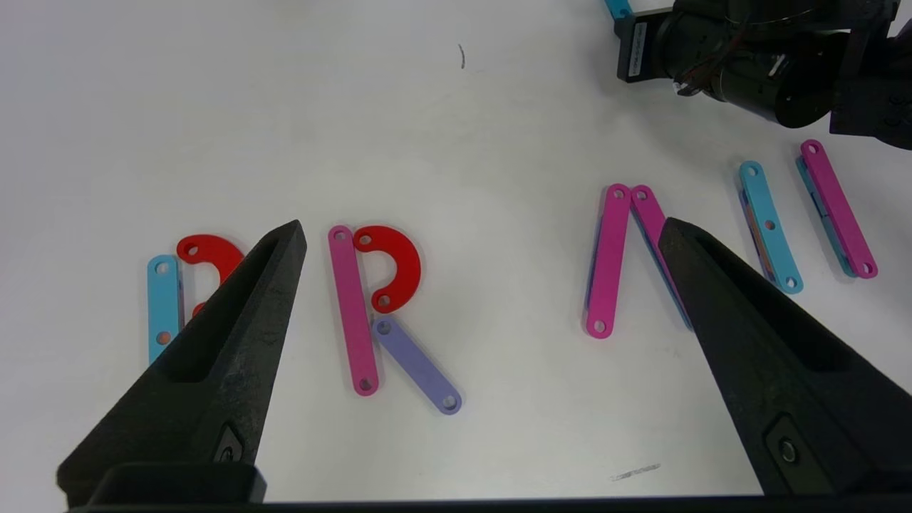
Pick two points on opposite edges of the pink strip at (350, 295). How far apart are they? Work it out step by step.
Real span ≈ 13.0 cm
Opposite edges: (338, 226), (368, 394)
Apparent span = √((368 - 338)² + (394 - 226)²) = 171 px
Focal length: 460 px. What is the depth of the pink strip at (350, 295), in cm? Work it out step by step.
Depth = focal length · real span / apparent span = 460 · 13.0 / 171 = 35.0 cm
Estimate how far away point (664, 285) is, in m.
0.375
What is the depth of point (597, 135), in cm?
41.8
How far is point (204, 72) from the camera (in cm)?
40.8
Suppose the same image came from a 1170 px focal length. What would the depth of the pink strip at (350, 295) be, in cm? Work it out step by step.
Depth = focal length · real span / apparent span = 1170 · 13.0 / 171 = 88.9 cm
